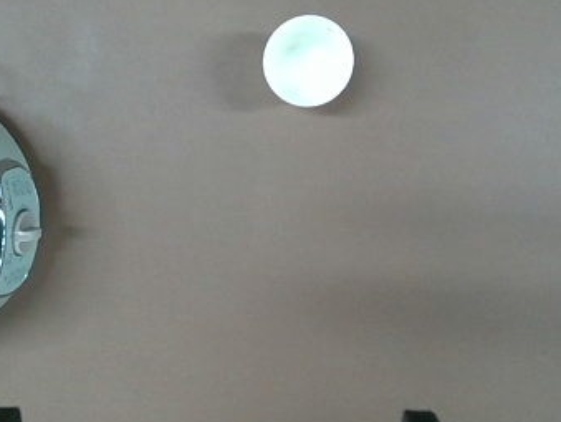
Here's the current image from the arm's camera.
| sensor-to-spot at pixel 320,53 distance | 0.565 metres |
| the spot at pixel 421,133 camera distance | 0.642 metres |
| lens-to-spot at pixel 550,65 distance | 0.639 metres |
| viewer distance to the spot at pixel 551,364 | 0.672 metres |
| straight-line distance the spot at pixel 550,65 to the spot at pixel 421,133 | 0.142 metres |
| the spot at pixel 138,283 distance from lens | 0.647 metres |
